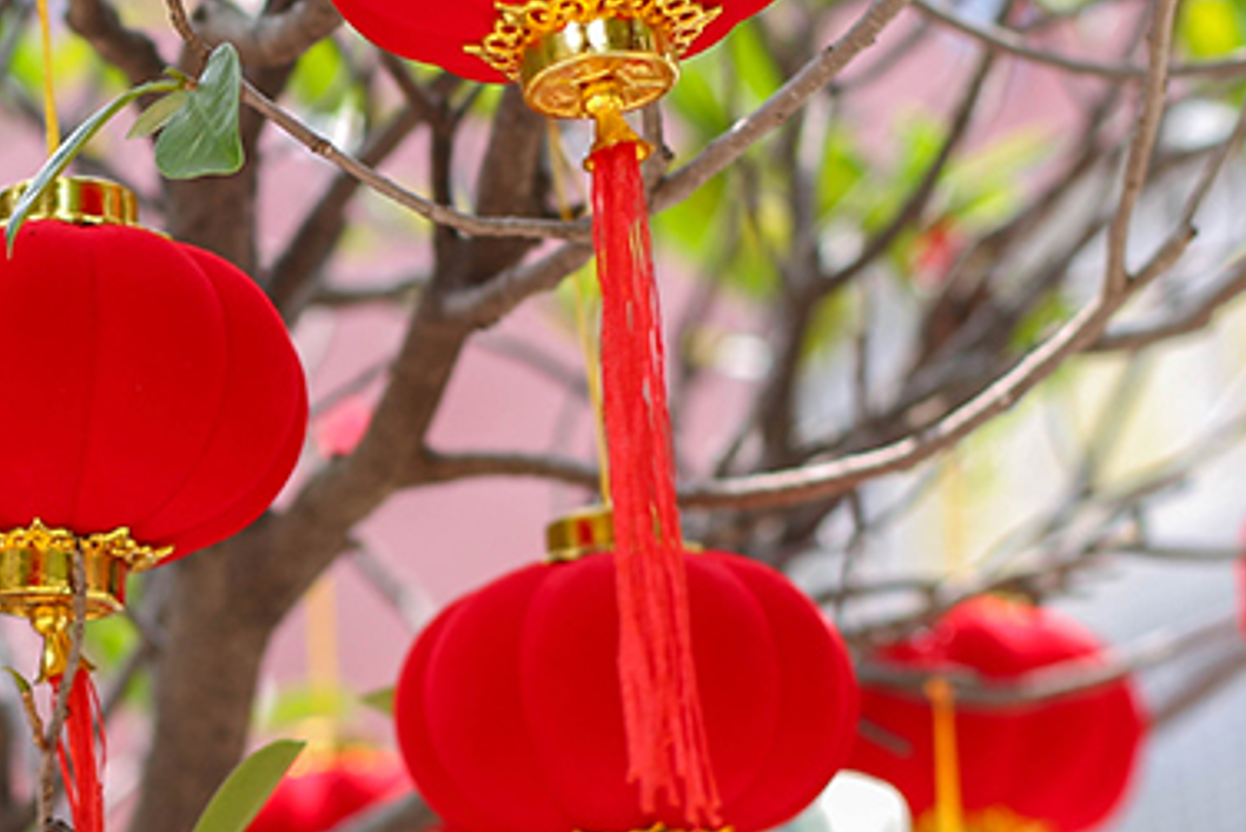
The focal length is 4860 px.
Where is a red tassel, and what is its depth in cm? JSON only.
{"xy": [647, 508], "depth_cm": 106.2}
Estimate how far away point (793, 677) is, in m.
1.154
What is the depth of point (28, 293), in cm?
106.1
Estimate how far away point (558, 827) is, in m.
1.175
